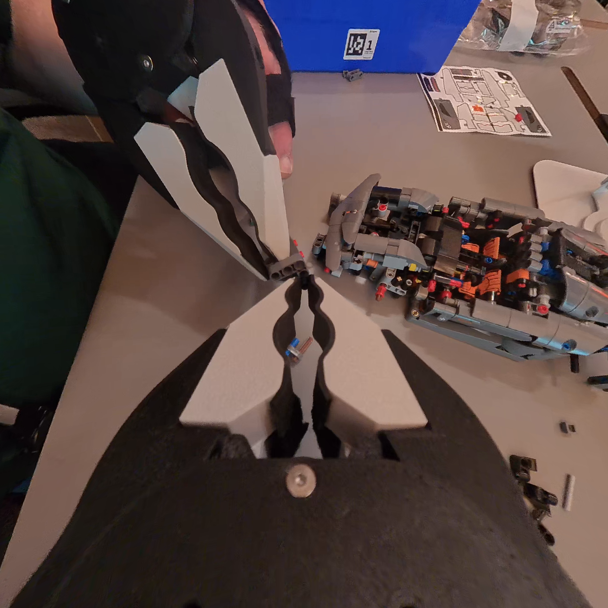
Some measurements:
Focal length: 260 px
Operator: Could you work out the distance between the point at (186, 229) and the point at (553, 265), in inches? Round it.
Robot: Looks like 12 inches.
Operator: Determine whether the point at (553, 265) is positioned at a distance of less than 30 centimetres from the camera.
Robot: yep
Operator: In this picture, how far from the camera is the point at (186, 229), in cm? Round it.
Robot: About 23 centimetres from the camera.
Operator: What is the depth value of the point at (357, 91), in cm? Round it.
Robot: Around 34 centimetres.
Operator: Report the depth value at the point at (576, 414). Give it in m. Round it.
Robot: Estimated at 0.20 metres.
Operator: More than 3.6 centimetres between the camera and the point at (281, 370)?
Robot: yep
